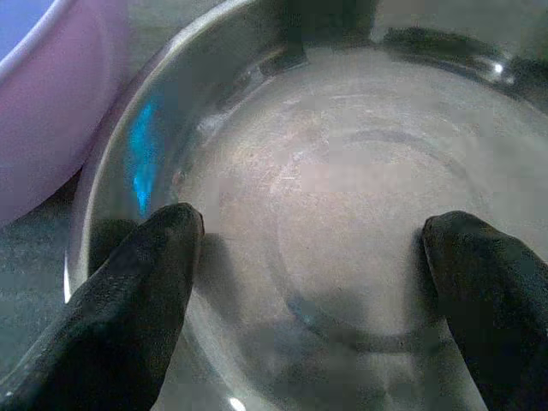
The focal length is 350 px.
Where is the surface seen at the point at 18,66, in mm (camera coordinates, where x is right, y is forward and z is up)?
(-47, 65, 25)

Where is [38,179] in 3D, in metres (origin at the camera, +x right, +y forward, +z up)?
(-0.061, 0.091, 0.006)

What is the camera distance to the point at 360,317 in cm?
9.9

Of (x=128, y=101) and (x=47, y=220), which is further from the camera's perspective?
(x=47, y=220)

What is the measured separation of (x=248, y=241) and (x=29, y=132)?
63 millimetres

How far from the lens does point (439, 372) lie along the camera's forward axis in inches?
3.68

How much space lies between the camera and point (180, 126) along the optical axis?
111 millimetres

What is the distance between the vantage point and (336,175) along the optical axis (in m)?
0.114

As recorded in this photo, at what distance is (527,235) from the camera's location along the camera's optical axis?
0.341 ft

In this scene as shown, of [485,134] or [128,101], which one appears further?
[485,134]

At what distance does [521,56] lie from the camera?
114 millimetres

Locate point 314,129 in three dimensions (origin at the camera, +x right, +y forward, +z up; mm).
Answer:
(15, 121, 25)

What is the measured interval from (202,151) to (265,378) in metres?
0.072

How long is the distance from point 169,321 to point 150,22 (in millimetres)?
135

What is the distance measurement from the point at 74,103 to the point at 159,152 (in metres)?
0.029

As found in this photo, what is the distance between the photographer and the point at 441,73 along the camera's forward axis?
0.122 meters

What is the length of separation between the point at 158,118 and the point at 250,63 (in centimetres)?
3.7

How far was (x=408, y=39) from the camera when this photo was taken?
4.70 inches

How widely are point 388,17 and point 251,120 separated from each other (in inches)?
2.25

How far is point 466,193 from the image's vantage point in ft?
0.360
